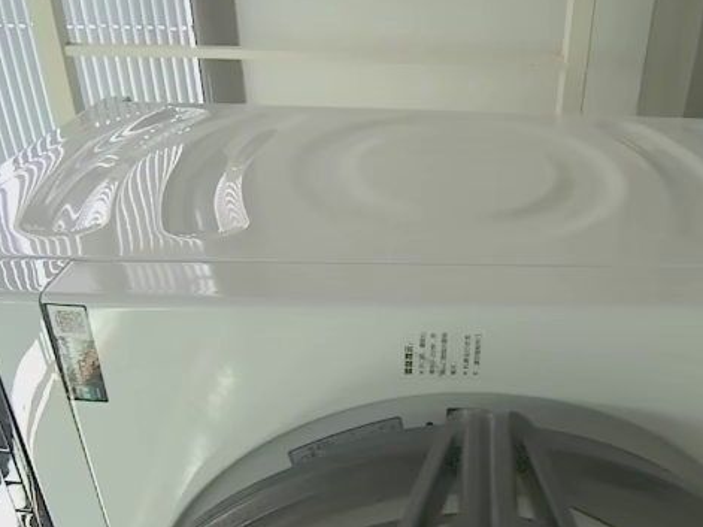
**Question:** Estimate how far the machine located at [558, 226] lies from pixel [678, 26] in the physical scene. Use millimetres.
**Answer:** 717 mm

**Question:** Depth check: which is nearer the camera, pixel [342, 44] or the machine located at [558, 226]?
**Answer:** the machine located at [558, 226]

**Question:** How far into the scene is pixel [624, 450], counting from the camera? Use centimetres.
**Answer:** 38.1 cm

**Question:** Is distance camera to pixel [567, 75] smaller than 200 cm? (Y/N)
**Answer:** Y

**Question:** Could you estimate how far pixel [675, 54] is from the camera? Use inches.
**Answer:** 40.3 in

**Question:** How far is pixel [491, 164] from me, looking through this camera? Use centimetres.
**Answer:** 57.9 cm

